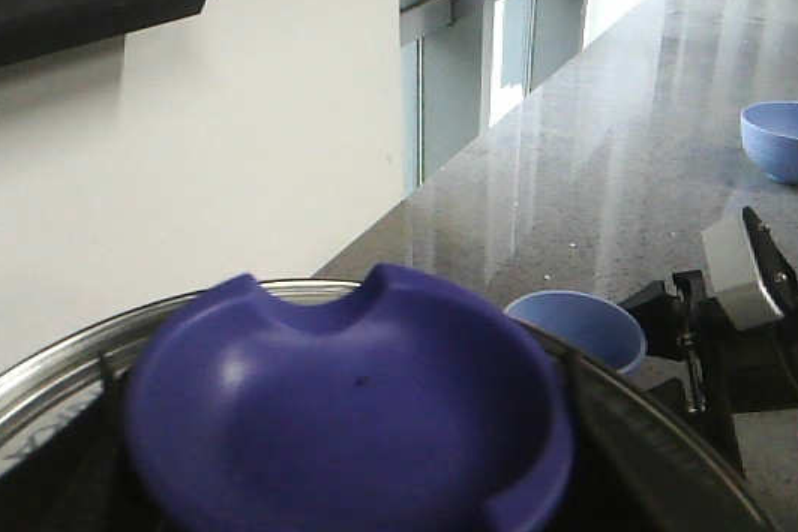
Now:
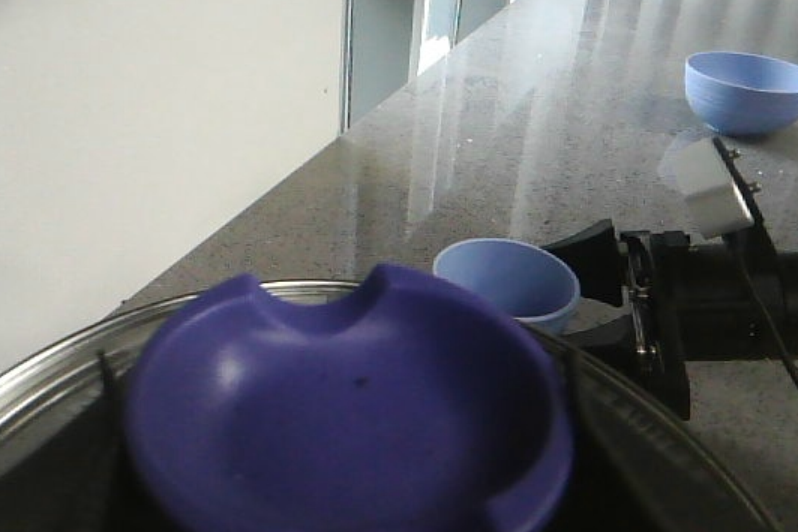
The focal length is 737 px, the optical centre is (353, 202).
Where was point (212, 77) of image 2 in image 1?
[284, 159]
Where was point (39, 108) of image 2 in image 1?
[141, 202]
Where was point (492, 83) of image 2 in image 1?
[552, 140]
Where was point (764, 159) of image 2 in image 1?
out of view
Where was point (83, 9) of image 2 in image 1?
[175, 118]
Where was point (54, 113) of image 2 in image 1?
[153, 204]
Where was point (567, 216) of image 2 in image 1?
[619, 271]
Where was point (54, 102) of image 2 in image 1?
[153, 196]
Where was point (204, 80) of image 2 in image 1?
[277, 163]
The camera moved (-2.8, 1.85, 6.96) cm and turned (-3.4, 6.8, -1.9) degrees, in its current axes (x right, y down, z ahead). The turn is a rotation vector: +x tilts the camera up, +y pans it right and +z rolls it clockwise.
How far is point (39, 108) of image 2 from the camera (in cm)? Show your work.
Match in image 1: (141, 202)
Lens distortion: small
Without the rotation = (141, 202) rotated by (3.4, -6.8, 1.9) degrees = (43, 148)
Parallax in y = 148 − 108 = 40 px
Pixels from centre = 148 − 202 = -54 px
Depth = (focal length × move down − pixels from centre × move ahead) / parallax = (737 × 1.85 − (-54) × 6.96) / 40 = (1363.45 − (-375.84)) / 40 = 1739.29 / 40 = 43.5 cm
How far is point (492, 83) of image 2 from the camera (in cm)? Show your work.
Match in image 1: (552, 140)
Lens distortion: small
Without the rotation = (552, 140) rotated by (3.4, -6.8, 1.9) degrees = (464, 103)
Parallax in x = 464 − 492 = -28 px
Pixels from centre = 464 − 353 = 111 px
Depth = (focal length × move right − pixels from centre × move ahead) / parallax = (737 × (-2.8) − 111 × 6.96) / (-28) = (-2063.6 − 772.56) / (-28) = -2836.16 / (-28) = 101.3 cm
